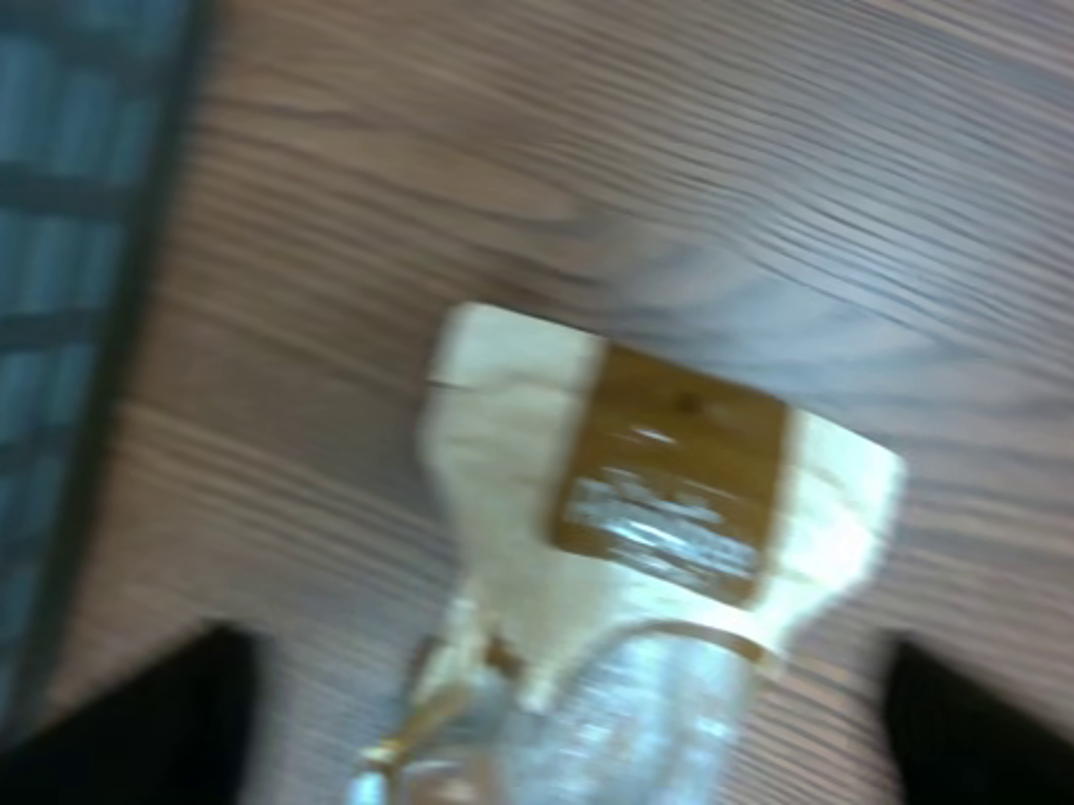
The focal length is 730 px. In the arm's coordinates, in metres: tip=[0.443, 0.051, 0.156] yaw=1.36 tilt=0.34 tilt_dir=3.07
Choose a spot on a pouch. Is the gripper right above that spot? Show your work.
Pouch: at (661, 481)
Spot straight below the gripper: (578, 474)
Gap right in the image ≈ 0.024 m
Gap up in the image ≈ -0.002 m
Image right, in the arm's axes = (cos(yaw), sin(yaw)) = (cos(1.36), sin(1.36)) = (0.209, 0.978)
Image up, in the arm's axes = (-sin(yaw), cos(yaw)) = (-0.978, 0.209)
Move = gap right · image right + gap up · image up = 0.024 · (0.209, 0.978) + (-0.002) · (-0.978, 0.209) = (0.007, 0.023) m
Target = tip + move = (0.443, 0.051) + (0.007, 0.023) = (0.450, 0.074) m
Distance to move = √(0.007² + 0.023²) = 0.024 m
Lined up (within 0.02 m)? 0.024 ≥ 0.02, so no
